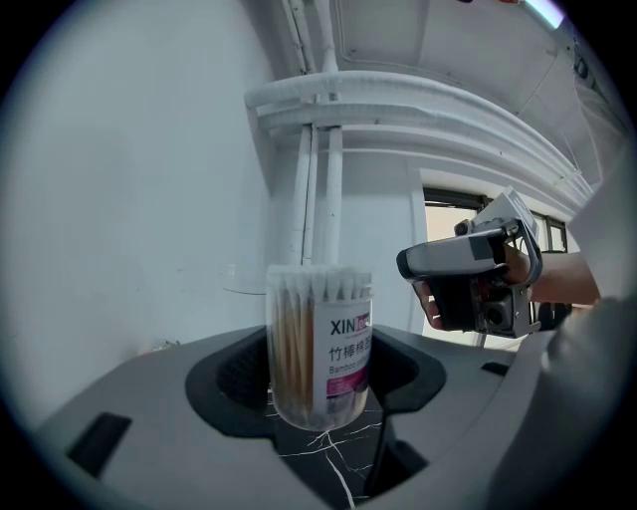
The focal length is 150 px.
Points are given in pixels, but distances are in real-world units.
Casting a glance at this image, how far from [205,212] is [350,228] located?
0.856 metres

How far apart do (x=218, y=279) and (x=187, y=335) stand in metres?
0.288

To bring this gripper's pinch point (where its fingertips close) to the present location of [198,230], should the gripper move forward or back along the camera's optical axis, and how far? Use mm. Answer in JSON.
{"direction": "forward", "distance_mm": 415}

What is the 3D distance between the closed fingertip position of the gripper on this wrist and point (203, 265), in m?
0.675

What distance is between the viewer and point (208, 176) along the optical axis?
1.762 ft

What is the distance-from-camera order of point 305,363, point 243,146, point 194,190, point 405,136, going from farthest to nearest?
point 405,136, point 243,146, point 194,190, point 305,363

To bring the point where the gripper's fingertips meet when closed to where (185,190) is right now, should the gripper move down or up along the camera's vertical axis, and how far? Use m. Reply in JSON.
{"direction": "up", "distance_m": 0.293}

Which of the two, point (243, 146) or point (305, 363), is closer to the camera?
point (305, 363)

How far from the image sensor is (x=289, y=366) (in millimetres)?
61

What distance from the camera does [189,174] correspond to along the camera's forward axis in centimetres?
44.2

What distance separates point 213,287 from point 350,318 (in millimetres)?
761

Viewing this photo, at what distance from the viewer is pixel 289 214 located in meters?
1.093

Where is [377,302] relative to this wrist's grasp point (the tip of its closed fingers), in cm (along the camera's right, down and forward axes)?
(40.2, 28.2, 85.6)

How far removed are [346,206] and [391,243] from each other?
0.407m

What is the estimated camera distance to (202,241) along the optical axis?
550mm

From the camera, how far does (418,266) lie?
9.8cm

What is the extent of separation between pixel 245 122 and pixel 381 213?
1076 millimetres

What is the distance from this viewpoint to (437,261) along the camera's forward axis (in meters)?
0.090

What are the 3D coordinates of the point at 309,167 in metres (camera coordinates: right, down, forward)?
(-0.055, -0.535, 0.864)

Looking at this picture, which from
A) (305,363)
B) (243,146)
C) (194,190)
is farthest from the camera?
(243,146)

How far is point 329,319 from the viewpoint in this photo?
0.059 meters

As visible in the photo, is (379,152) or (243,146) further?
(379,152)

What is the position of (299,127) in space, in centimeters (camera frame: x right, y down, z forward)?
(-13.9, -93.4, 91.4)

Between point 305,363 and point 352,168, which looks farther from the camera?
point 352,168

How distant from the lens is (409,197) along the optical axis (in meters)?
0.976

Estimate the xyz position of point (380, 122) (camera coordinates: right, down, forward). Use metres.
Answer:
(0.416, -0.873, 0.767)

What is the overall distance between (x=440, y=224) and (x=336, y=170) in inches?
46.14
